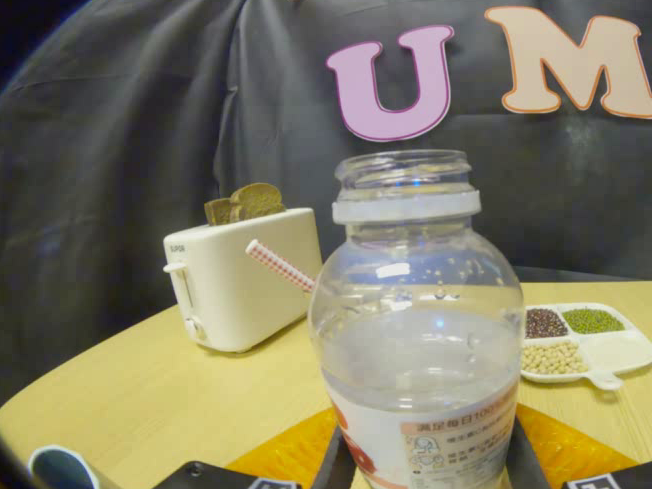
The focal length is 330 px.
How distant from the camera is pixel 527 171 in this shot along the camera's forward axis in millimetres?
505

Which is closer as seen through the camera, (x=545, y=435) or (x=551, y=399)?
(x=545, y=435)

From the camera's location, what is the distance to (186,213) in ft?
2.76

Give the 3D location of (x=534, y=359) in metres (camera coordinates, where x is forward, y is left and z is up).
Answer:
(0.183, -0.143, -0.093)

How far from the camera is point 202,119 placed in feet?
2.76

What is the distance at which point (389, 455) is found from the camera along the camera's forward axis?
0.255ft

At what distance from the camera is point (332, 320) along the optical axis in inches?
3.42

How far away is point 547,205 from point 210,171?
835mm

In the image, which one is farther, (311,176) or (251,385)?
(311,176)

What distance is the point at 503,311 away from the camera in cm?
7.6

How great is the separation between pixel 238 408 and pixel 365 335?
8.29 inches

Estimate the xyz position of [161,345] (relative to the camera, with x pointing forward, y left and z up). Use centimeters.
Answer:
(39.8, 24.3, -14.4)

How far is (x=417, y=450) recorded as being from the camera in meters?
0.07

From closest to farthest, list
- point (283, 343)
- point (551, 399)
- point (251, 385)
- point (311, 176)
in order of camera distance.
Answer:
1. point (551, 399)
2. point (251, 385)
3. point (283, 343)
4. point (311, 176)

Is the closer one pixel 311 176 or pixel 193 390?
pixel 193 390

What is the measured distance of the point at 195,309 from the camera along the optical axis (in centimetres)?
36.5

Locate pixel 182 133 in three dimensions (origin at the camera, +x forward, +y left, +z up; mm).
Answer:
(813, 431, 354)

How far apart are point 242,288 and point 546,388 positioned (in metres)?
0.32

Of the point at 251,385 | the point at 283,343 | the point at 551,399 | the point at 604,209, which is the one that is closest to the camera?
the point at 551,399

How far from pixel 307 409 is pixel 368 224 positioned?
191 mm

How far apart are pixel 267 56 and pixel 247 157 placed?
36.0cm

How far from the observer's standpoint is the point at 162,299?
31.47 inches

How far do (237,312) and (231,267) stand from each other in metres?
0.06
